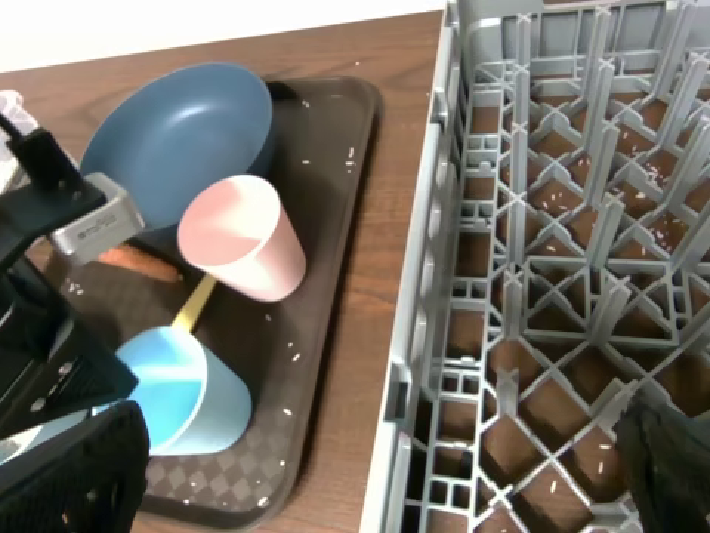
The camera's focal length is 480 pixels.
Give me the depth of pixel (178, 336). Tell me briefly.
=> The distance from the camera to pixel (178, 336) is 30.6 cm.
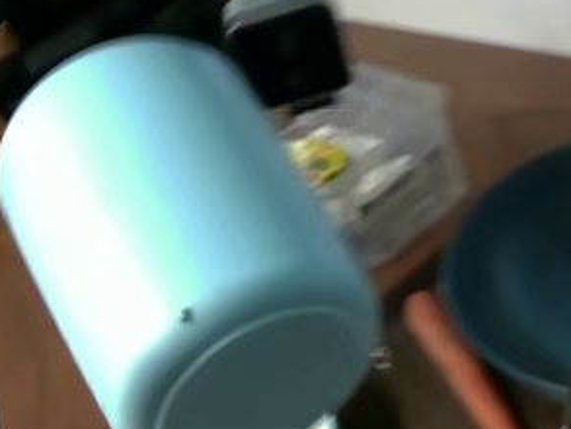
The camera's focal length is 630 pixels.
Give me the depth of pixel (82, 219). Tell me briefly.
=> The distance from the camera to pixel (82, 219) is 12.3 cm.
